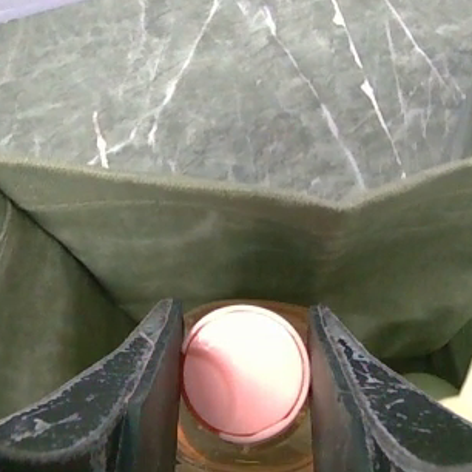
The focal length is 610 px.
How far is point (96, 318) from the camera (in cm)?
23.6
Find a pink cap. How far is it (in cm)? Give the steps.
Pixel: (246, 360)
Endpoints: (246, 306), (246, 443)
Apparent size = 443 - 306 = 137 px
True size: about 2.9 cm
Distance = focal length * true size / apparent size = 610 * 2.9 / 137 = 12.9 cm
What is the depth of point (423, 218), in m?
0.193
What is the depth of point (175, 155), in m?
0.484
